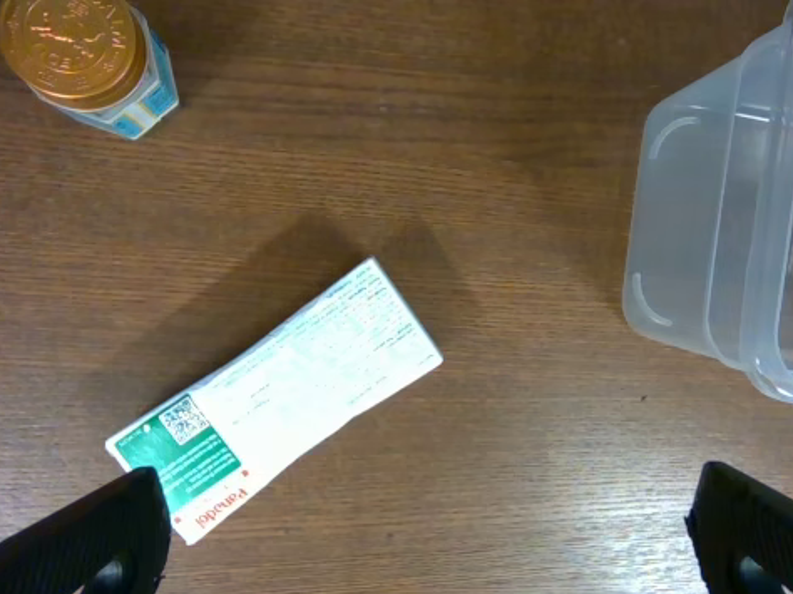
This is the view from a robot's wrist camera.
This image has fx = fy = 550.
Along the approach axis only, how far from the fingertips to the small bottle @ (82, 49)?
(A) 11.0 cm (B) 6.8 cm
A

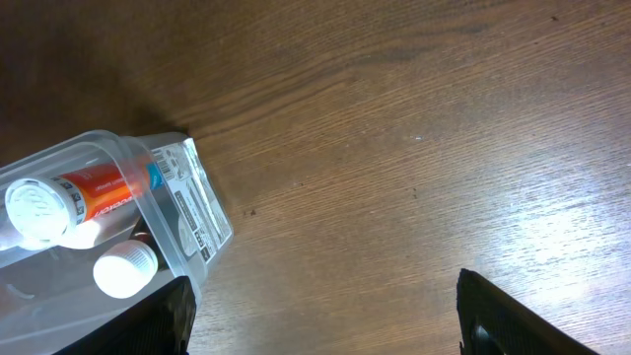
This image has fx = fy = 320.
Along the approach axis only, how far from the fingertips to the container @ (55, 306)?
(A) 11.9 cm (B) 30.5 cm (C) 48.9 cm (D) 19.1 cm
D

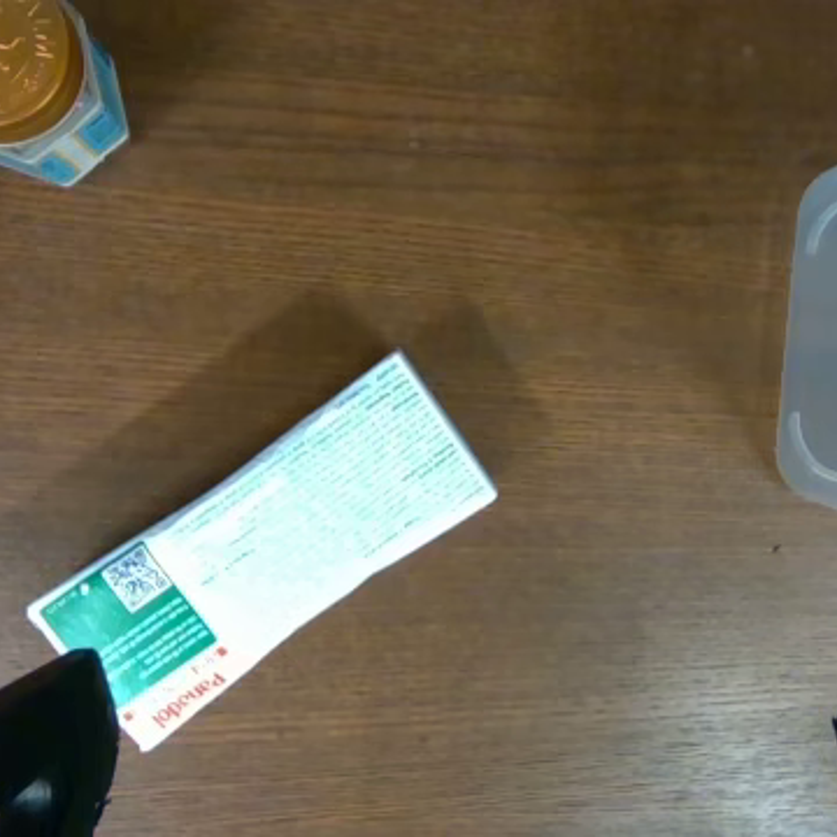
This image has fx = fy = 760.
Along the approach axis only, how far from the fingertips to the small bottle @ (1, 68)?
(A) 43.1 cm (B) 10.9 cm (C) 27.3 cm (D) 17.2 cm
B

